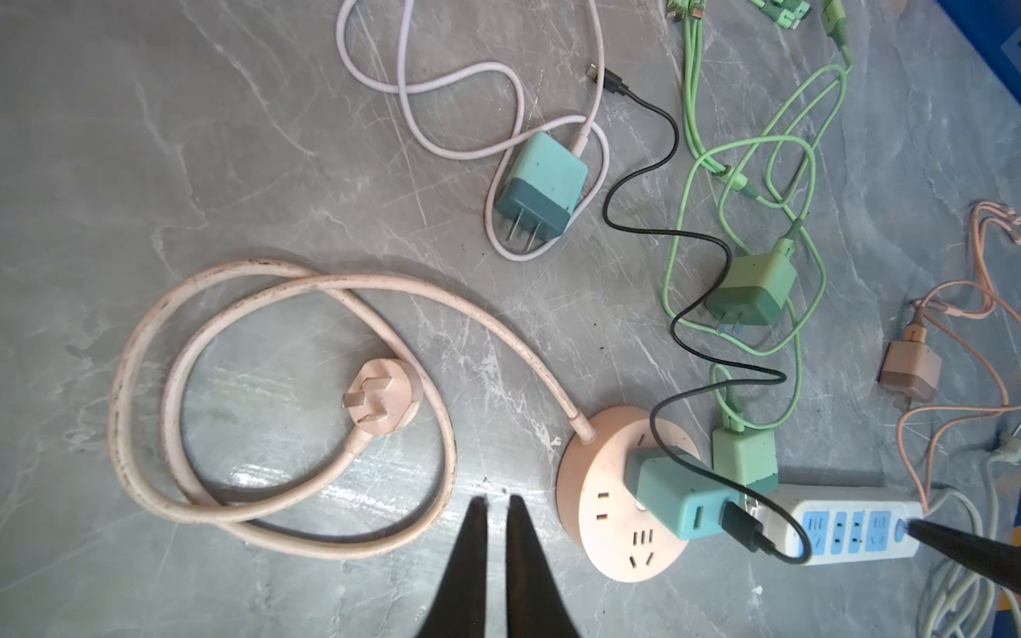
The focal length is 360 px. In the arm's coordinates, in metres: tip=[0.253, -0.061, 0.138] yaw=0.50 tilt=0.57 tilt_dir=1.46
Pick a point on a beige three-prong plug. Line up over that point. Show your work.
Beige three-prong plug: at (381, 396)
Going straight down, the gripper lands at: (431, 405)
Error right in the image ≈ -0.026 m
Error up in the image ≈ 0.010 m
Image right, in the arm's axes = (cos(yaw), sin(yaw)) = (cos(0.50), sin(0.50)) = (0.878, 0.479)
Image up, in the arm's axes = (-sin(yaw), cos(yaw)) = (-0.479, 0.878)
Move = error right * image right + error up * image up = -0.026 * (0.878, 0.479) + 0.010 * (-0.479, 0.878) = (-0.028, -0.004) m
Target = tip + move = (0.253, -0.061) + (-0.028, -0.004) = (0.225, -0.065) m
Length of the move = sqrt((-0.028)^2 + (-0.004)^2) = 0.028 m
Lined up already (within 0.02 m)? 0.028 >= 0.02, so no
